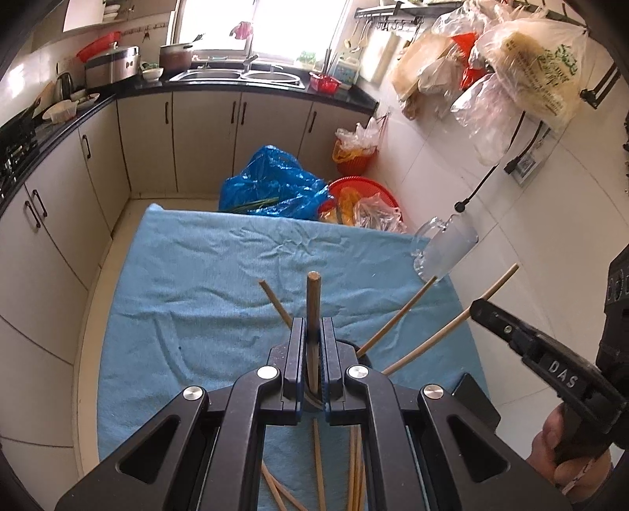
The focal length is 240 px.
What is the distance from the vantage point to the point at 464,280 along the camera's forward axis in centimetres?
62.7

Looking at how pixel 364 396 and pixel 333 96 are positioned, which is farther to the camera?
pixel 333 96

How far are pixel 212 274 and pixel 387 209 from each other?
70.7cm

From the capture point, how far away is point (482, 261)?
562 millimetres

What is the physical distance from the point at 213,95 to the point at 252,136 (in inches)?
12.92

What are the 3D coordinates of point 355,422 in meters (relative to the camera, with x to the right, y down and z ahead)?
(0.014, 0.052, 0.065)

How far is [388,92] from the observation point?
96.6 centimetres

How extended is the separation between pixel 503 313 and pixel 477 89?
587 millimetres

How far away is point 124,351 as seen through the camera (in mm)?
252

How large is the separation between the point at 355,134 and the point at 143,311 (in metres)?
1.115

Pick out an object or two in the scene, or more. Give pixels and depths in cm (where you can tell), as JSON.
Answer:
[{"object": "dark cup", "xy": [315, 397]}, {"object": "blue bag", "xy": [271, 189], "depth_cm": 75.8}, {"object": "brown chopstick", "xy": [313, 299], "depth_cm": 12.7}, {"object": "blue cloth", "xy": [189, 283], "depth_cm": 35.1}, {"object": "red basin", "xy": [366, 193], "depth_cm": 90.8}]

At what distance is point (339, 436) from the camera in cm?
27.4

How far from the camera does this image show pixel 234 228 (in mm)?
445

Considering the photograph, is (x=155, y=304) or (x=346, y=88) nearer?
(x=155, y=304)

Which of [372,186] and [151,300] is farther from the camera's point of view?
[372,186]

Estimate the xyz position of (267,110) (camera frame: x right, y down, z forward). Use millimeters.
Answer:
(-230, -779, 1050)

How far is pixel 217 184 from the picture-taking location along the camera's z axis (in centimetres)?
137.7

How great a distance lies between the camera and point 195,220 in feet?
1.410
